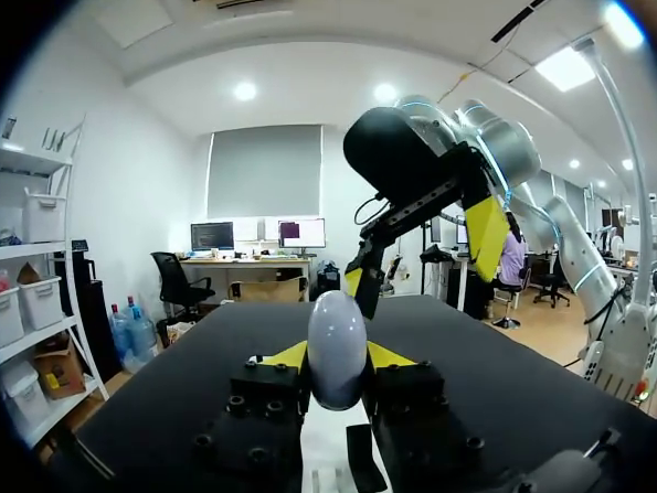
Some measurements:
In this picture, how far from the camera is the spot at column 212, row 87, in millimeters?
~1717mm
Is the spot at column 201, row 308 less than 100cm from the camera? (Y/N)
N
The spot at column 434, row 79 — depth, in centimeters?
~165.8cm
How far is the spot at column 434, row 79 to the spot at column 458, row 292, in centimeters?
~233.7cm
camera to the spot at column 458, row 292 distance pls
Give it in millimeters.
~2365mm
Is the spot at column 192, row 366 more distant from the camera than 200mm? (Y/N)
Y
